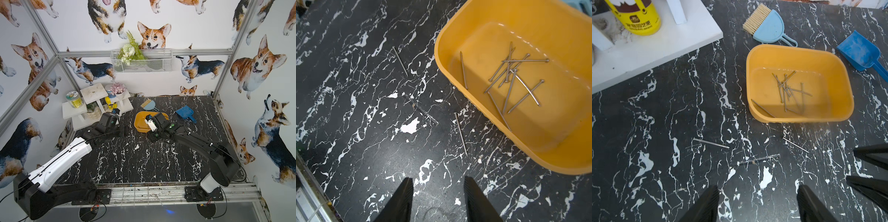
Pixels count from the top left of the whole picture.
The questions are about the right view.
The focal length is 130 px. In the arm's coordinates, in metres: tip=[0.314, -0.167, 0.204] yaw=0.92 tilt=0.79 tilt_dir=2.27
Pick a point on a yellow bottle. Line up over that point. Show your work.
Yellow bottle: at (634, 16)
Spot straight below the gripper: (738, 171)
Gap right in the picture ≈ -0.211 m
Gap up in the picture ≈ 0.262 m
Picture right, in the arm's axes = (cos(yaw), sin(yaw)) = (cos(0.92), sin(0.92)) = (0.606, 0.796)
Picture up, in the arm's axes = (-sin(yaw), cos(yaw)) = (-0.796, 0.606)
Move = gap right × picture right + gap up × picture up = -0.211 × (0.606, 0.796) + 0.262 × (-0.796, 0.606) = (-0.336, -0.009) m
New position = tip + move = (0.314, -0.167) + (-0.336, -0.009) = (-0.022, -0.176) m
Length of the move = √((-0.336)² + (-0.009)²) = 0.336 m
Lined up to begin with (within 0.02 m)? 0.336 ≥ 0.02, so no
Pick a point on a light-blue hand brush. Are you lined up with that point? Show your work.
Light-blue hand brush: at (767, 26)
Spot straight below the gripper: (738, 171)
Gap right in the picture ≈ 0.062 m
Gap up in the picture ≈ 0.360 m
Picture right, in the arm's axes = (cos(yaw), sin(yaw)) = (cos(0.92), sin(0.92)) = (0.606, 0.796)
Picture up, in the arm's axes = (-sin(yaw), cos(yaw)) = (-0.796, 0.606)
Move = gap right × picture right + gap up × picture up = 0.062 × (0.606, 0.796) + 0.360 × (-0.796, 0.606) = (-0.249, 0.268) m
New position = tip + move = (0.314, -0.167) + (-0.249, 0.268) = (0.065, 0.101) m
Length of the move = √((-0.249)² + 0.268²) = 0.366 m
Lined up (within 0.02 m)? 0.366 ≥ 0.02, so no
